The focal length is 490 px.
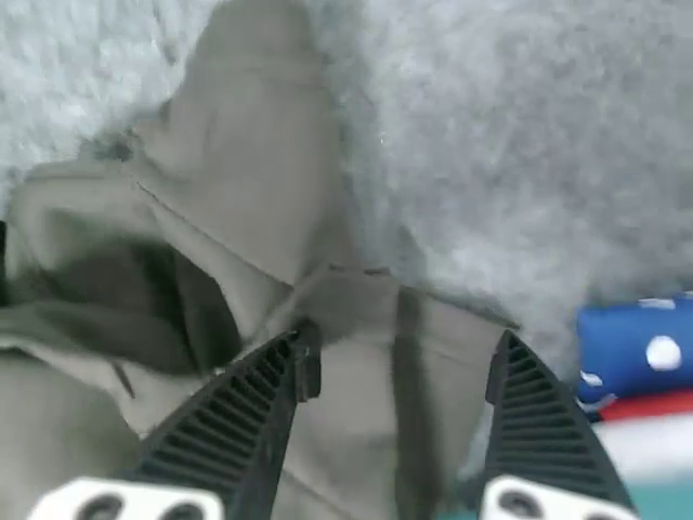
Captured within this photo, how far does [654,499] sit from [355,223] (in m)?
0.115

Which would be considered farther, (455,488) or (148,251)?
(455,488)

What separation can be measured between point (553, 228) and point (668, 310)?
42 millimetres

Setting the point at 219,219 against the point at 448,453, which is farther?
the point at 448,453

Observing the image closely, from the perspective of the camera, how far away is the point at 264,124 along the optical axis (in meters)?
0.141

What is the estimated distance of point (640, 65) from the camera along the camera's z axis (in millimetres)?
146

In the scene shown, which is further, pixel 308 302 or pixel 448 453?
pixel 448 453

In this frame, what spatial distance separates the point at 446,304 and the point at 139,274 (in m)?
0.101

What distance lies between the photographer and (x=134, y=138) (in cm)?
14.8

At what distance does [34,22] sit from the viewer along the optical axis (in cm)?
14.2

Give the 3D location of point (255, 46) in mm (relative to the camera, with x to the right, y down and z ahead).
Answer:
(-29, -61, 140)

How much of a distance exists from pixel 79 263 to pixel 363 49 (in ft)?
0.351

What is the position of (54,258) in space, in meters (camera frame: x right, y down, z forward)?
(-0.091, -0.001, 0.148)

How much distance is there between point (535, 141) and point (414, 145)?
0.038m

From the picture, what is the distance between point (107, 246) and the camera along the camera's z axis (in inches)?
5.89

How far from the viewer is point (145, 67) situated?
0.478 ft

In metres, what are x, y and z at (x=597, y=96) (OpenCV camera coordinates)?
(0.073, -0.050, 0.149)

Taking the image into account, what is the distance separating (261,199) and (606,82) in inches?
4.31

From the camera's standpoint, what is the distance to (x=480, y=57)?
0.145m

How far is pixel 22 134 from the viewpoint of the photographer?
152 mm

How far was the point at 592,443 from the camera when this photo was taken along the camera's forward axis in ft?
0.284
